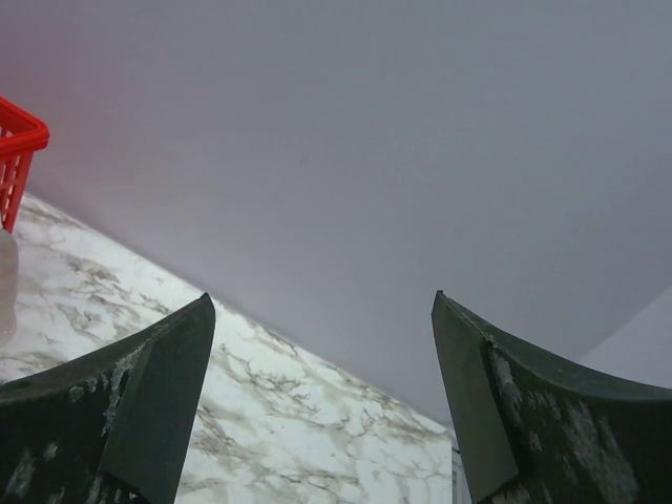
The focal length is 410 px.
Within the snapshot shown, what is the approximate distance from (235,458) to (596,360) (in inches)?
21.94

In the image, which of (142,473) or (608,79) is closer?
(142,473)

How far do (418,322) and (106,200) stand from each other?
58.7cm

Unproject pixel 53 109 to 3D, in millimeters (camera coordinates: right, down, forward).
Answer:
(-464, -235, 661)

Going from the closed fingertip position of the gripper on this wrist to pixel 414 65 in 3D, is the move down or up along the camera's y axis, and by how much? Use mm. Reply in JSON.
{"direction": "up", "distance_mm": 257}

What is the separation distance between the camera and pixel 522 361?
0.086 meters

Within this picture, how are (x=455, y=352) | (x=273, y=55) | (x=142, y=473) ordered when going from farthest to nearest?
(x=273, y=55) → (x=455, y=352) → (x=142, y=473)

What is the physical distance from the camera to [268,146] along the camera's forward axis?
1.997 ft

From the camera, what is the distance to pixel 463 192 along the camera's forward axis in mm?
576

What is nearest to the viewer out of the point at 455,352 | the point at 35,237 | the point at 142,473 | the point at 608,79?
the point at 142,473

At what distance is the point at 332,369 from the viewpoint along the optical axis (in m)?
0.776

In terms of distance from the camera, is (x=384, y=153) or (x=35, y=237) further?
(x=35, y=237)

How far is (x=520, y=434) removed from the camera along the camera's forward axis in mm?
80

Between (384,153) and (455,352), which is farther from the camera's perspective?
(384,153)

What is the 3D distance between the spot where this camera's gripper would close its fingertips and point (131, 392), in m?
0.072

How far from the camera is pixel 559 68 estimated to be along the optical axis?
19.02 inches

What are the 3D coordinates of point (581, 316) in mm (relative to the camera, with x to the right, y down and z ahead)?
(371, 95, 625)

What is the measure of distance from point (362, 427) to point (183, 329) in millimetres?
655

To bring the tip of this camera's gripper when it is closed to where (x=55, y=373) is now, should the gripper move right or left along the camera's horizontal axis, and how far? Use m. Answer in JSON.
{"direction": "left", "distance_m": 0.053}

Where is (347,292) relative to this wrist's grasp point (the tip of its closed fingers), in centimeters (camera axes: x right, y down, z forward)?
(2.0, 4.5, 55.4)

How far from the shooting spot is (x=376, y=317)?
2.342 feet

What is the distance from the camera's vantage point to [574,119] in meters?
0.504

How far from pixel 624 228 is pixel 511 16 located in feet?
1.029

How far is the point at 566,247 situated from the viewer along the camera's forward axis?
58.0 centimetres

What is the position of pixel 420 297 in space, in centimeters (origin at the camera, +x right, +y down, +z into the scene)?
(13.3, 7.1, 67.5)

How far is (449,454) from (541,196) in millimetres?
492

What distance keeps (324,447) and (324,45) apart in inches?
23.05
